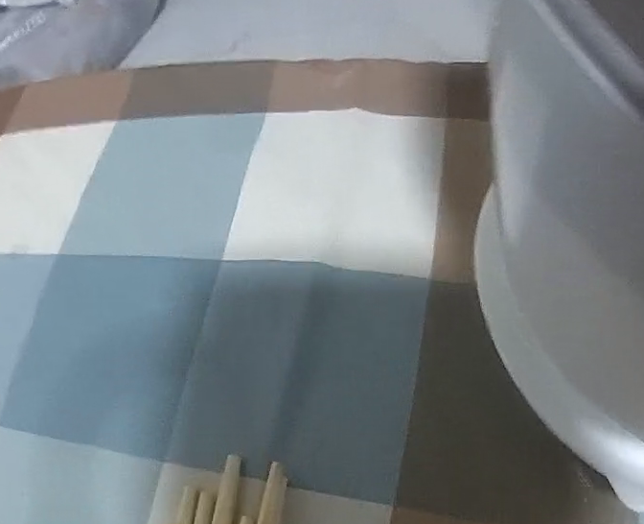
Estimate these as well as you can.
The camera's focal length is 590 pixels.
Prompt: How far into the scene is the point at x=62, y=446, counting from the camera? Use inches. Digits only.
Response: 5.7

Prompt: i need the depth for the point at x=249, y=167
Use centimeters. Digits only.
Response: 18.4

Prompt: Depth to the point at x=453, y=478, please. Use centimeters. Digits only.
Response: 12.6

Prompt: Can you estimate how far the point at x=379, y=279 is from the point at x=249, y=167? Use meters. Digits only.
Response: 0.058

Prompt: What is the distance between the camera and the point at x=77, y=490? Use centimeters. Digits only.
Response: 13.8

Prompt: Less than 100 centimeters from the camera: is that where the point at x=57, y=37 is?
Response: Yes

